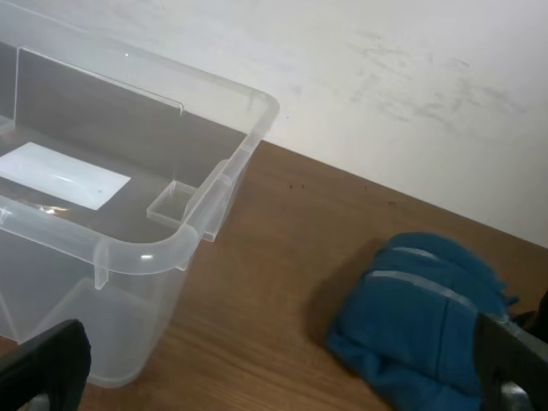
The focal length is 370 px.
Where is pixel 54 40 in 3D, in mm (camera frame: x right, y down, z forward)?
(-223, -167, 366)

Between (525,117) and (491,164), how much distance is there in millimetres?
82

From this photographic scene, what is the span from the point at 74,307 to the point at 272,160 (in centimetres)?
42.0

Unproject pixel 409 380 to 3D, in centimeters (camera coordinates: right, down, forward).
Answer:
(9.6, 12.5, 26.5)

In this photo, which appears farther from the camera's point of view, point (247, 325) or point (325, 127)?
point (325, 127)

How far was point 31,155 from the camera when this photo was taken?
0.394 m

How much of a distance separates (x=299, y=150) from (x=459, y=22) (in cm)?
29.0

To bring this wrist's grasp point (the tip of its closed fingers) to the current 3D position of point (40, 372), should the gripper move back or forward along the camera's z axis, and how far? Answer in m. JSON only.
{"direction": "back", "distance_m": 0.023}

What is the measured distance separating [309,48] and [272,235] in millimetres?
307

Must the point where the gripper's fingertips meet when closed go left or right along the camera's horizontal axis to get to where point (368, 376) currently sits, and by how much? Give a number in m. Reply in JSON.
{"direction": "right", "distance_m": 0.074}

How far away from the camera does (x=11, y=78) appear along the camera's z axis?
398 millimetres

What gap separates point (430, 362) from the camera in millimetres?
261

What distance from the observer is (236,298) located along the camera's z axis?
32.5 centimetres

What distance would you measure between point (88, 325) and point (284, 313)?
0.581 ft

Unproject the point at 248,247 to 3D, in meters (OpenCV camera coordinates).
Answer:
(-0.027, 0.044, 0.388)

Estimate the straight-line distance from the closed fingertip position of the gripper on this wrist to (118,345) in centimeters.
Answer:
14.0

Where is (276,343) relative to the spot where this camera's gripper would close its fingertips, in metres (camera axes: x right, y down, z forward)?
(0.005, 0.076, 0.204)

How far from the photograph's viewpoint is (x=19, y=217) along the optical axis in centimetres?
15.0

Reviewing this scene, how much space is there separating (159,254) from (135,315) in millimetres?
48

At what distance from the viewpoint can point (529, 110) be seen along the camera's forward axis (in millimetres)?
538

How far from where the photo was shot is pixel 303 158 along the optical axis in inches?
24.39

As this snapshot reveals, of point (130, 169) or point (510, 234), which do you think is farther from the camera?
point (510, 234)

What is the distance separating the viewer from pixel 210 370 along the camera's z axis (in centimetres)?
26.2

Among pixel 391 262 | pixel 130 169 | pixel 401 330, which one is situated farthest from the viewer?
pixel 130 169

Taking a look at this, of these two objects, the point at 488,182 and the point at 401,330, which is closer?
the point at 401,330

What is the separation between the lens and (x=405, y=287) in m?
0.300

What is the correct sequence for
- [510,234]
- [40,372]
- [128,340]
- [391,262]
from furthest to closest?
[510,234], [391,262], [128,340], [40,372]
